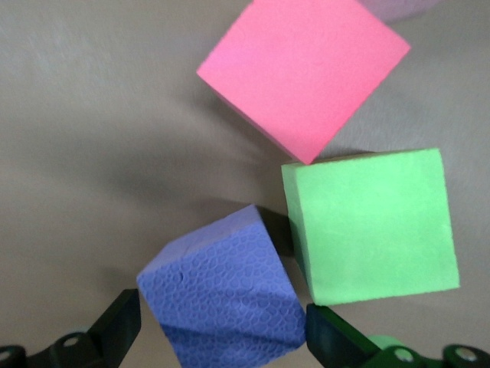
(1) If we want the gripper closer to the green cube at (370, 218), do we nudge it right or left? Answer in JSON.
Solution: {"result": "right"}
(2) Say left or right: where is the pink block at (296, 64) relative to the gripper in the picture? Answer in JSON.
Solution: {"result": "right"}
